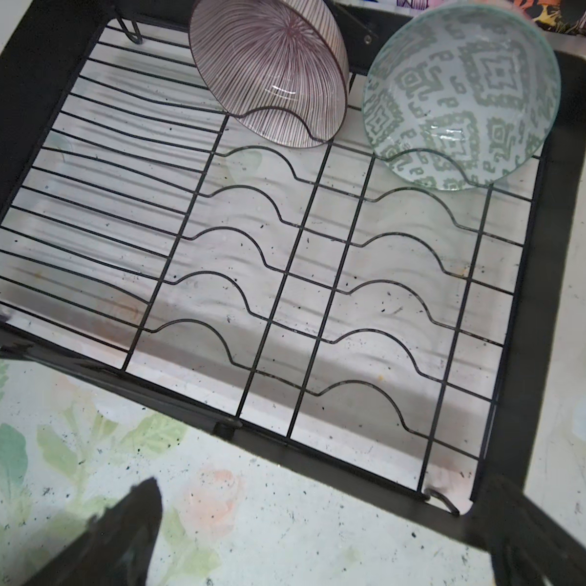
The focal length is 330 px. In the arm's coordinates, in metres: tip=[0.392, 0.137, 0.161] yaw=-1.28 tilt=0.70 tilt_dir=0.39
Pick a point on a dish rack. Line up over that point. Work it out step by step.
Dish rack: pixel (320, 308)
Where the gripper would land: (335, 433)
Error right in the picture ≈ -0.010 m
Error up in the picture ≈ 0.085 m
Picture right, in the arm's axes = (cos(yaw), sin(yaw)) = (cos(-1.28), sin(-1.28)) = (0.287, -0.958)
Picture up, in the arm's axes = (-sin(yaw), cos(yaw)) = (0.958, 0.287)
Move = error right × picture right + error up × picture up = -0.010 × (0.287, -0.958) + 0.085 × (0.958, 0.287) = (0.079, 0.034) m
Goal = tip + move = (0.392, 0.137) + (0.079, 0.034) = (0.471, 0.171) m
Distance to move = √(0.079² + 0.034²) = 0.086 m
Lined up before moving (within 0.02 m)? 0.086 ≥ 0.02, so no
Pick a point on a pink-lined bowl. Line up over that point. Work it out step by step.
Pink-lined bowl: pixel (268, 47)
Where the gripper would land: (335, 433)
Error right in the picture ≈ -0.046 m
Error up in the picture ≈ 0.267 m
Picture right, in the arm's axes = (cos(yaw), sin(yaw)) = (cos(-1.28), sin(-1.28)) = (0.287, -0.958)
Picture up, in the arm's axes = (-sin(yaw), cos(yaw)) = (0.958, 0.287)
Move = error right × picture right + error up × picture up = -0.046 × (0.287, -0.958) + 0.267 × (0.958, 0.287) = (0.243, 0.121) m
Goal = tip + move = (0.392, 0.137) + (0.243, 0.121) = (0.635, 0.258) m
Distance to move = √(0.243² + 0.121²) = 0.271 m
Lined up before moving (within 0.02 m)? 0.271 ≥ 0.02, so no
